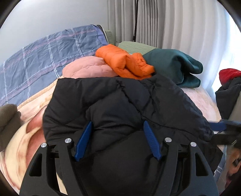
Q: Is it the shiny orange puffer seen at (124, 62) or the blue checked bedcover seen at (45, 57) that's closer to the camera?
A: the shiny orange puffer
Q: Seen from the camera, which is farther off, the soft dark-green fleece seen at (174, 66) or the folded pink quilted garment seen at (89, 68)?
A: the folded pink quilted garment
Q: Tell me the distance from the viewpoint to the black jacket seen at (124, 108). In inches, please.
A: ~5.1 inches
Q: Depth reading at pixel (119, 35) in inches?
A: ~45.3 inches
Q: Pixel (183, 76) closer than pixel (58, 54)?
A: yes
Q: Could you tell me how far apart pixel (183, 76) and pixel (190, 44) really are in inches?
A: ~26.8 inches
